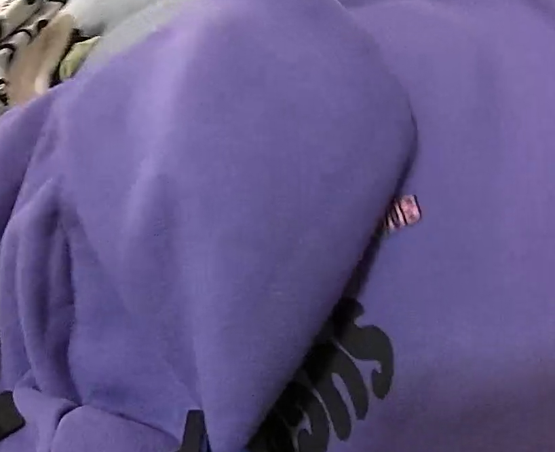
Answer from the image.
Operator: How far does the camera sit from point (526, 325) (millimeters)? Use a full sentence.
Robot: Along the camera's viewing axis, point (526, 325) is 97 millimeters out.
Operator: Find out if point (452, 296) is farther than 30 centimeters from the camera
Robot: no
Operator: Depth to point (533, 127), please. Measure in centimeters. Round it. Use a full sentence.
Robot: The estimated depth of point (533, 127) from the camera is 12 centimeters.
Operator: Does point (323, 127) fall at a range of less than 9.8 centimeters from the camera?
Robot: no
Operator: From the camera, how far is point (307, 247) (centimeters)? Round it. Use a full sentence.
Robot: From the lens, point (307, 247) is about 11 centimeters away.
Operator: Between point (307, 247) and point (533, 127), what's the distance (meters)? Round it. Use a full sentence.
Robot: From point (307, 247) to point (533, 127) it is 0.09 meters.
